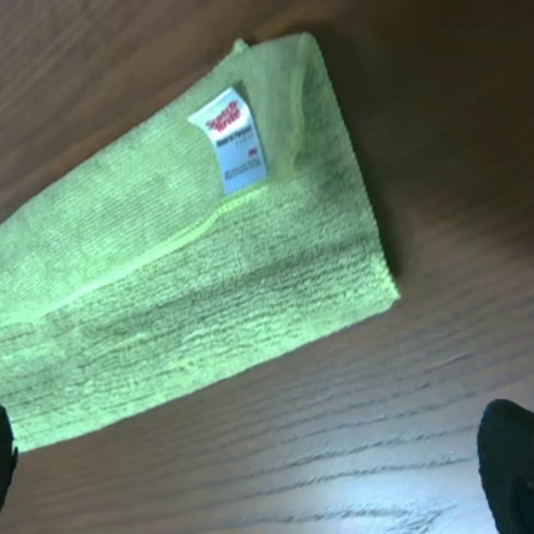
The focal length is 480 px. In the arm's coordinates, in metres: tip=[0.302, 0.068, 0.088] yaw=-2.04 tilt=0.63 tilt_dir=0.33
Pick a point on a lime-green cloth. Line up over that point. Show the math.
Lime-green cloth: pixel (147, 282)
Spot straight below the gripper: (361, 355)
Offset right in the picture ≈ -0.092 m
Offset up in the picture ≈ 0.027 m
Picture right, in the arm's axes = (cos(yaw), sin(yaw)) = (cos(-2.04), sin(-2.04)) = (-0.452, -0.892)
Picture up, in the arm's axes = (-sin(yaw), cos(yaw)) = (0.892, -0.452)
Move = offset right × picture right + offset up × picture up = -0.092 × (-0.452, -0.892) + 0.027 × (0.892, -0.452) = (0.066, 0.070) m
Goal = tip + move = (0.302, 0.068) + (0.066, 0.070) = (0.368, 0.138) m
Length of the move = √(0.066² + 0.070²) = 0.096 m
Lined up to begin with (within 0.02 m)? 0.096 ≥ 0.02, so no
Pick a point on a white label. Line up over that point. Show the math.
White label: pixel (223, 119)
Spot straight below the gripper: (361, 355)
Offset right in the picture ≈ -0.049 m
Offset up in the picture ≈ 0.092 m
Picture right, in the arm's axes = (cos(yaw), sin(yaw)) = (cos(-2.04), sin(-2.04)) = (-0.452, -0.892)
Picture up, in the arm's axes = (-sin(yaw), cos(yaw)) = (0.892, -0.452)
Move = offset right × picture right + offset up × picture up = -0.049 × (-0.452, -0.892) + 0.092 × (0.892, -0.452) = (0.104, 0.002) m
Goal = tip + move = (0.302, 0.068) + (0.104, 0.002) = (0.406, 0.070) m
Length of the move = √(0.104² + 0.002²) = 0.104 m
Lined up to begin with (within 0.02 m)? 0.104 ≥ 0.02, so no
